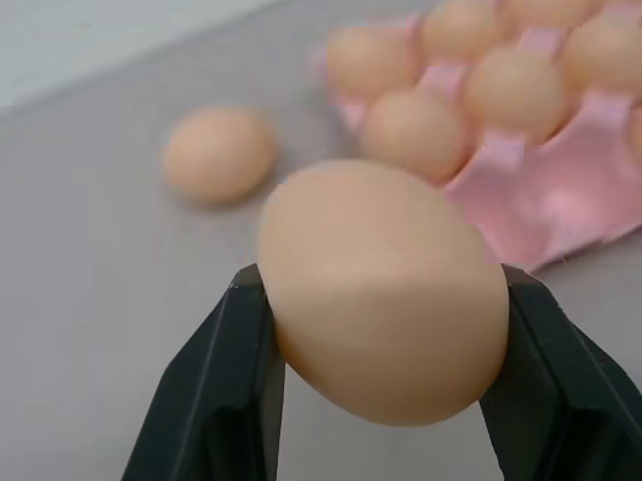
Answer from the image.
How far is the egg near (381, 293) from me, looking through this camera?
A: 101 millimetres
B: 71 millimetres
B
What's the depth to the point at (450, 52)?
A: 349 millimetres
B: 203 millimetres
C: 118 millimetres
B
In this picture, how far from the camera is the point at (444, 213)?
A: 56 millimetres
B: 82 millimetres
B
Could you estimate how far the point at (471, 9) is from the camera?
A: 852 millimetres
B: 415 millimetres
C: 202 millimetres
C
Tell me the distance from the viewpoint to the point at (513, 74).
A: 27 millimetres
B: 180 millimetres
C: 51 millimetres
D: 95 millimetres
B
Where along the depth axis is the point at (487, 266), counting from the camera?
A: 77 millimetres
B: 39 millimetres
A
